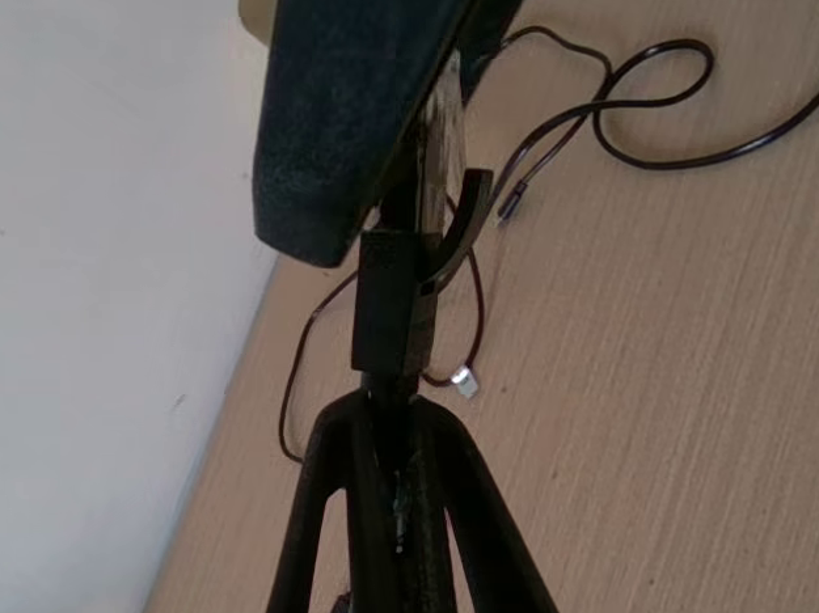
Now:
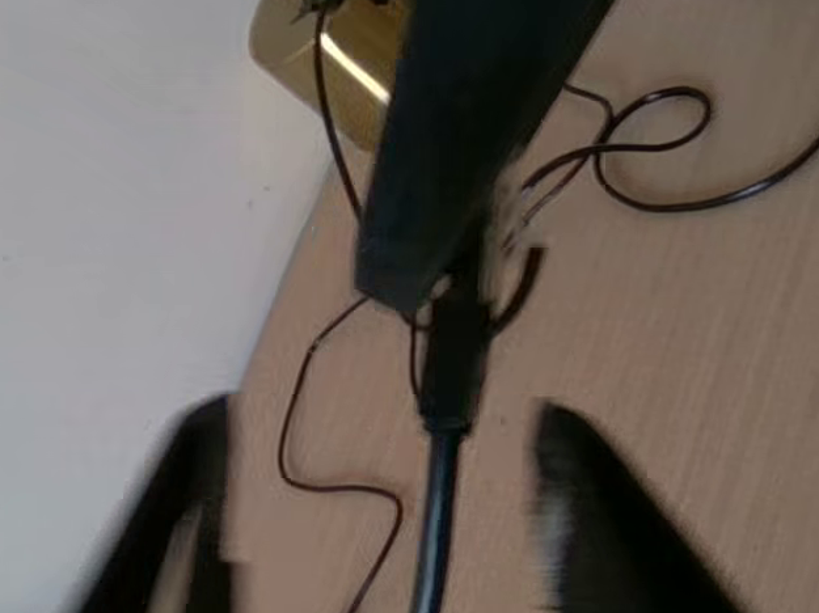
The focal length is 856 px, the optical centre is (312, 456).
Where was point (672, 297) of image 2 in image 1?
[675, 257]
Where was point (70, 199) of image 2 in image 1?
[59, 175]
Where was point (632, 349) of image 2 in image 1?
[635, 311]
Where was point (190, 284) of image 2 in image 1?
[185, 259]
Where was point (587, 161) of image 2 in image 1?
[586, 119]
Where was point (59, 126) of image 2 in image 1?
[46, 100]
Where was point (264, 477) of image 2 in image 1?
[265, 452]
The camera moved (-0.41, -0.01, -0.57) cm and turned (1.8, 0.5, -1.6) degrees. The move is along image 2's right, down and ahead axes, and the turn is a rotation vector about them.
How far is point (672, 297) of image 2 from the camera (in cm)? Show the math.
Match in image 1: (675, 257)
Lens distortion: small
With the camera's turn undone = (675, 257) rotated by (-1.8, -0.5, 1.6) degrees = (669, 296)
Parallax in x = 669 - 672 = -3 px, too small to triangulate
Depth by eye ~ 38.5 cm
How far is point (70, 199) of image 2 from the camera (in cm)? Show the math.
Match in image 1: (59, 175)
Lens distortion: small
With the camera's turn undone = (59, 175) rotated by (-1.8, -0.5, 1.6) degrees = (61, 197)
Parallax in x = 61 - 70 = -9 px, too small to triangulate
Depth by eye ~ 52.9 cm
